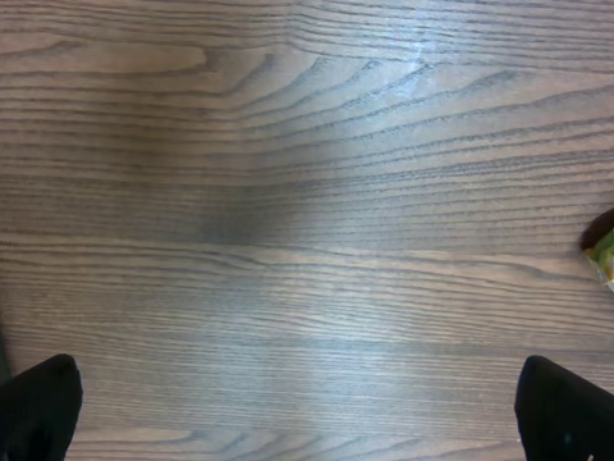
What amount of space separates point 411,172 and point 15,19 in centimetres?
25.5

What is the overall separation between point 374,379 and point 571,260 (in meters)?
0.166

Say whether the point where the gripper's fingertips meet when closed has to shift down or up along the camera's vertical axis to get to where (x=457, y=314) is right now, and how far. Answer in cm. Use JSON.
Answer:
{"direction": "down", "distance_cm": 2.7}

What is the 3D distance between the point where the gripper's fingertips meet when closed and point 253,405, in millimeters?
259

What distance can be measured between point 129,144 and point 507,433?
36.7 cm

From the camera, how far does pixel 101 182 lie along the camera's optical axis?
267mm

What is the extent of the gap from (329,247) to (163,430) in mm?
208

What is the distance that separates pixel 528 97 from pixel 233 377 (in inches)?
11.09

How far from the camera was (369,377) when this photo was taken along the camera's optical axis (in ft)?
1.061

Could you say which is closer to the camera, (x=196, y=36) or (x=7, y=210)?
(x=196, y=36)

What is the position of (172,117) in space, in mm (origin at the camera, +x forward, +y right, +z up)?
(256, -84, 70)

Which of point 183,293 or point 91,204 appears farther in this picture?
point 183,293

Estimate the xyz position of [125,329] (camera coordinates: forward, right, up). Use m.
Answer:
(0.303, -0.135, -0.074)

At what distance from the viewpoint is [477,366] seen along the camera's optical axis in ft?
1.062

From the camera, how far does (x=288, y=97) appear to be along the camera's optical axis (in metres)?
0.254

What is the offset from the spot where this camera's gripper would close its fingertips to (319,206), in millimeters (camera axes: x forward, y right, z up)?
(182, 12, 50)

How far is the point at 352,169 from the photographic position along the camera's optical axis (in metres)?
0.270

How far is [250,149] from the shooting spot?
26.4 centimetres

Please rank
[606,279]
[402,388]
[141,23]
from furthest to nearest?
[402,388] → [606,279] → [141,23]

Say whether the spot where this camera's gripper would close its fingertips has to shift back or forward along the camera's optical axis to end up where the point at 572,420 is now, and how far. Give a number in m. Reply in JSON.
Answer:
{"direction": "back", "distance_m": 0.021}

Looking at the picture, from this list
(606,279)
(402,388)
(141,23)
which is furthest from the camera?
(402,388)

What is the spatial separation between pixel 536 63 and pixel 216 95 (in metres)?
0.194

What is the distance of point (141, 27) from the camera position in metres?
0.238

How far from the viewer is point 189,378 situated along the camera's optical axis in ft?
1.045

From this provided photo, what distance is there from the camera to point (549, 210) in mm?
284

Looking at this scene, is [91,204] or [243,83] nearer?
[243,83]

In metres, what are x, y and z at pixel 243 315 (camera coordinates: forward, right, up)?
(0.302, -0.047, -0.062)
